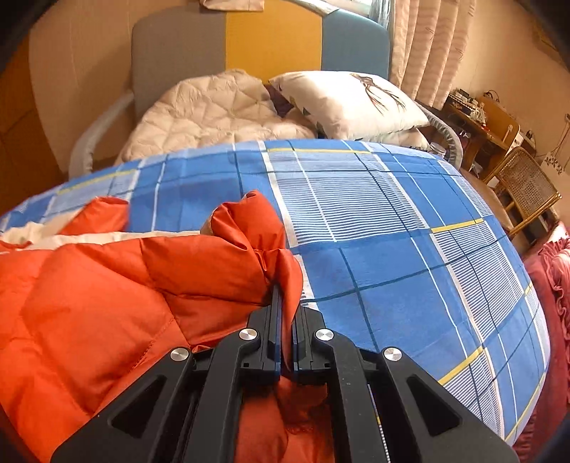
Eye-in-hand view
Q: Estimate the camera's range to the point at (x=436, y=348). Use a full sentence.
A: Seen from the camera, the point at (x=436, y=348) lies at a depth of 15.3 cm.
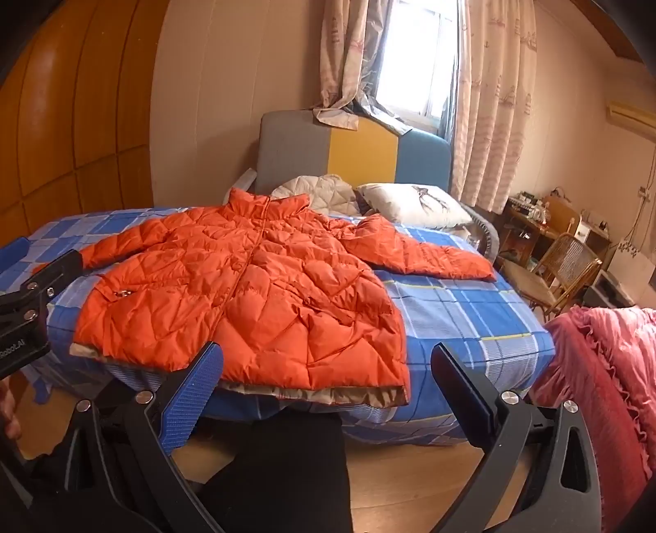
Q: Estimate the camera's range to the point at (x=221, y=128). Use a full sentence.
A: Seen from the camera, the point at (x=221, y=128) lies at a depth of 136.8 cm.
